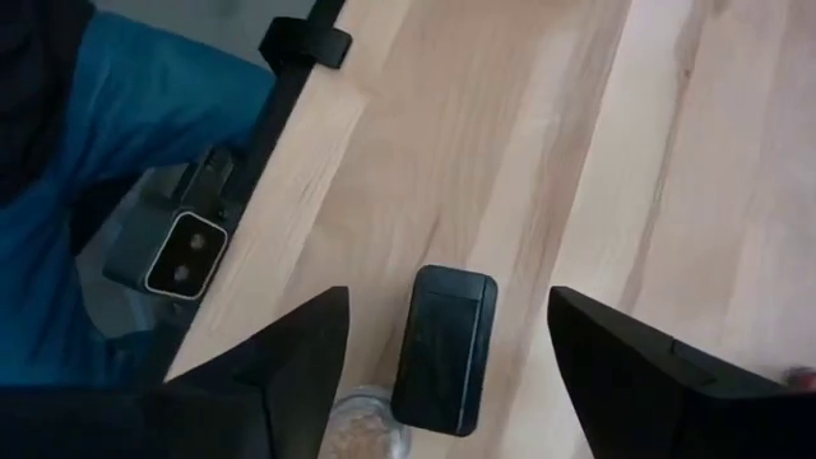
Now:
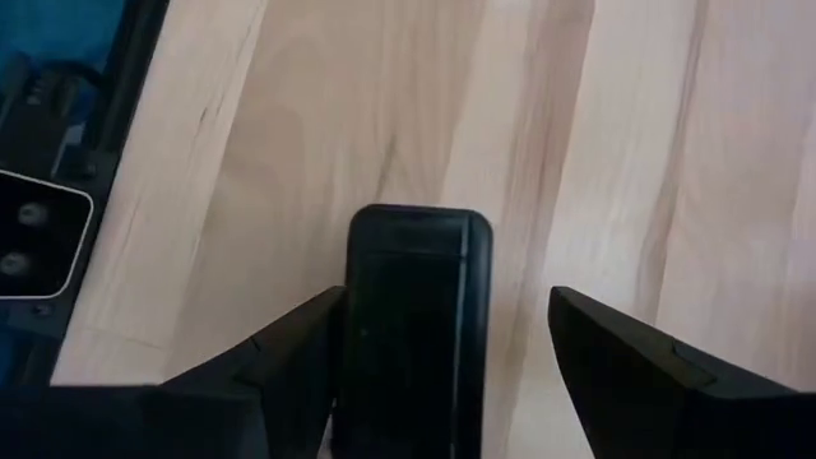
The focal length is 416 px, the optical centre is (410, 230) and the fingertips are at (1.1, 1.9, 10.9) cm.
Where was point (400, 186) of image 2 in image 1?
[439, 253]
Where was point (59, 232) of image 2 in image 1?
[206, 255]
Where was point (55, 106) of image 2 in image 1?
[219, 172]
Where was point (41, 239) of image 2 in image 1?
[197, 258]
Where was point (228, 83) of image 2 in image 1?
[326, 167]
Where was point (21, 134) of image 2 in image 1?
[199, 189]
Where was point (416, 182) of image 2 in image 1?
[450, 253]
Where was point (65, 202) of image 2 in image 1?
[214, 235]
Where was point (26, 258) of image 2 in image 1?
[187, 270]
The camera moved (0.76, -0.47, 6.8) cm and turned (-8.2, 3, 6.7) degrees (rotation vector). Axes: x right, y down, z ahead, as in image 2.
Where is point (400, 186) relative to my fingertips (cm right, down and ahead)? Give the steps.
In image 1: (439, 253)
Lens distortion: small
With the camera's turn undone = (439, 253) rotated by (8.2, -3, -6.7) degrees = (416, 191)
Parallax in x = 416 - 400 = 16 px
Pixels from centre = 416 - 410 = 6 px
Depth = (focal length · move right - pixels from centre · move ahead) / parallax = (416 · 0.76 - 6 · 6.8) / 16 = (316.16 - 40.8) / 16 = 275.36 / 16 = 17.2 cm
Right of the camera = (x - centre x) · depth / focal length = (400 - 410) · 17.2 / 416 = -0.4 cm
Down from the camera = (y - centre y) · depth / focal length = (186 - 230) · 17.2 / 416 = -1.8 cm
From the fingertips = (right, down, depth) - fingertips = (-0.4, -1.8, 17.2) - (1.1, 1.9, 10.9) = (-1.5, -3.7, 6.3) cm
Between the fingers? no
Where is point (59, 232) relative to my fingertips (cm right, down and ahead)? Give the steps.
In image 1: (206, 255)
Lens distortion: small
With the camera's turn undone = (206, 255) rotated by (8.2, -3, -6.7) degrees = (180, 221)
Parallax in x = 180 - 59 = 121 px
Pixels from centre = 180 - 410 = -230 px
Depth = (focal length · move right - pixels from centre · move ahead) / parallax = (416 · 0.76 - (-230) · 6.8) / 121 = (316.16 - (-1564)) / 121 = 1880.16 / 121 = 15.5 cm
Right of the camera ≈ -13.3 cm
Down from the camera ≈ 0.1 cm
From the fingertips = (right, down, depth) - fingertips = (-13.3, 0.1, 15.5) - (1.1, 1.9, 10.9) = (-14.4, -1.8, 4.6) cm
Between the fingers? no
